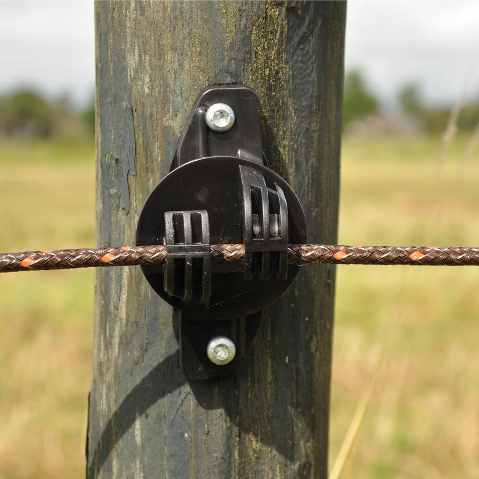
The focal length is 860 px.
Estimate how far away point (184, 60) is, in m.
0.29
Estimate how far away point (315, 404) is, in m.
0.33
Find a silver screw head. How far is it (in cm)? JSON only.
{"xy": [220, 117], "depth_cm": 29.4}
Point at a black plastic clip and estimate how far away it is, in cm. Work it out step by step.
Position in the image: (221, 214)
Endpoints: (211, 378), (228, 84)
Apparent span = sqrt((228 - 211)^2 + (378 - 84)^2) = 294 px
Physical span ≈ 9.8 cm
Depth = focal length * physical span / apparent span = 860 * 9.8 / 294 = 28.7 cm
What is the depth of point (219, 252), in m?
0.27
